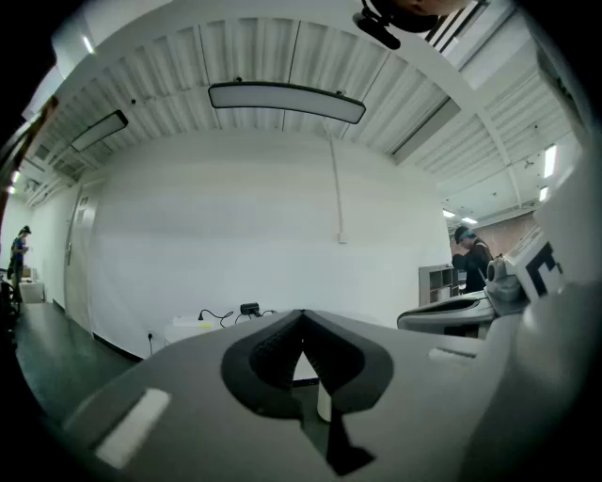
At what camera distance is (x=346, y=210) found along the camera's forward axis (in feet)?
4.217

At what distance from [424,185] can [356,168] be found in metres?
1.294

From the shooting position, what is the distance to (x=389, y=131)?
1317mm

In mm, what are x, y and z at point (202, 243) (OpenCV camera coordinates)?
(-777, 24, 1001)

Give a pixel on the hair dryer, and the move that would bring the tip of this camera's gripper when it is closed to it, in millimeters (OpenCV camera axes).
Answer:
(249, 308), offset (-340, 393, 739)

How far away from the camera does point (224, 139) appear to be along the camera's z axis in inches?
48.39

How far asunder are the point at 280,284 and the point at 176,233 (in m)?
0.977

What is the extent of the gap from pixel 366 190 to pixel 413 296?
1264 millimetres

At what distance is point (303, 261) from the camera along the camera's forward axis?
43.88 inches

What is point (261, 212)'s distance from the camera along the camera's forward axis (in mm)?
1135

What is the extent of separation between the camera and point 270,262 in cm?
106.8

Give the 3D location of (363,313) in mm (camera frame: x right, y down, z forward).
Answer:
(557, 643, 1114)

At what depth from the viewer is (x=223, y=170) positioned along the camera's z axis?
115.3 cm

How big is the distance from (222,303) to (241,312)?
21.7cm

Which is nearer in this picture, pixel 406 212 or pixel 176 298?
pixel 176 298

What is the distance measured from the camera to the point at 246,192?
45.23 inches

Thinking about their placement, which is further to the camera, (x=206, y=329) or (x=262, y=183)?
(x=262, y=183)

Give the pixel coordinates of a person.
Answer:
(468, 256)

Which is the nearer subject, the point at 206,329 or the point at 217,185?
the point at 206,329
